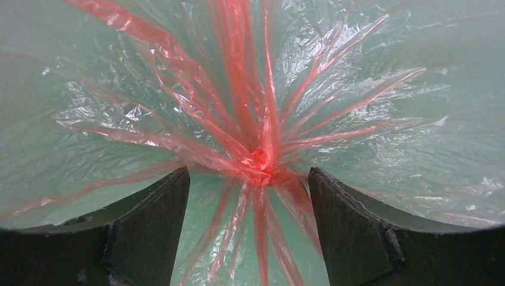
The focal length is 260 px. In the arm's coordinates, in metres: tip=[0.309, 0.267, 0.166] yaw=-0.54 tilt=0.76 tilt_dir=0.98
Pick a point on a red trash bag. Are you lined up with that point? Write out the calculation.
Red trash bag: pixel (262, 157)
Spot straight below the gripper: (248, 171)
Gap right in the picture ≈ 0.009 m
Gap up in the picture ≈ 0.008 m
Picture right, in the arm's axes = (cos(yaw), sin(yaw)) = (cos(-0.54), sin(-0.54)) = (0.858, -0.514)
Picture up, in the arm's axes = (-sin(yaw), cos(yaw)) = (0.514, 0.858)
Move = gap right × picture right + gap up × picture up = 0.009 × (0.858, -0.514) + 0.008 × (0.514, 0.858) = (0.012, 0.002) m
New position = tip + move = (0.309, 0.267) + (0.012, 0.002) = (0.321, 0.269) m
Distance to move = √(0.012² + 0.002²) = 0.012 m
Lined up (within 0.02 m)? 0.012 < 0.02, so yes
